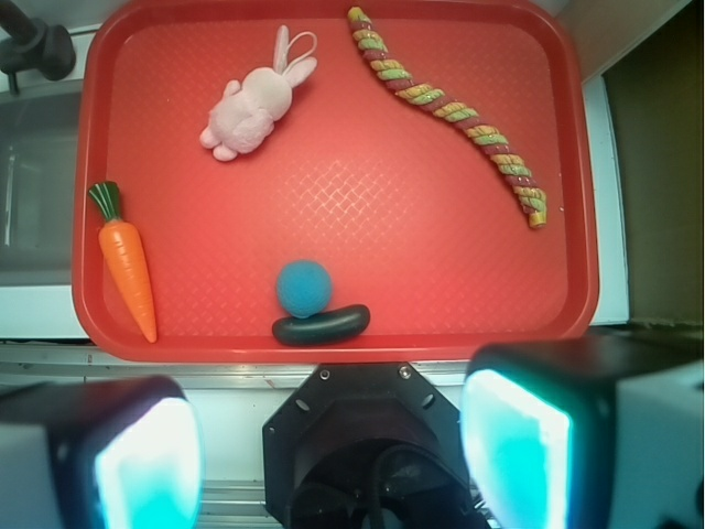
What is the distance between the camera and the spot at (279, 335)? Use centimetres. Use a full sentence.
The spot at (279, 335) is at a depth of 26 centimetres.
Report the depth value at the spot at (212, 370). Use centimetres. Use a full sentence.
The spot at (212, 370) lies at roughly 28 centimetres from the camera.
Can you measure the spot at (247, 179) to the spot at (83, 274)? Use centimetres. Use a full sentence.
Going straight from the spot at (247, 179) to the spot at (83, 274) covers 14 centimetres.
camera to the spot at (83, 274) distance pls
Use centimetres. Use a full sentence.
Relative to the camera, the spot at (83, 274) sits at a depth of 26 centimetres.
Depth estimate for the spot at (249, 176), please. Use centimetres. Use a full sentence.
The estimated depth of the spot at (249, 176) from the camera is 28 centimetres.
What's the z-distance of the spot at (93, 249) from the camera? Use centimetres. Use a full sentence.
The distance from the camera to the spot at (93, 249) comes out to 27 centimetres.
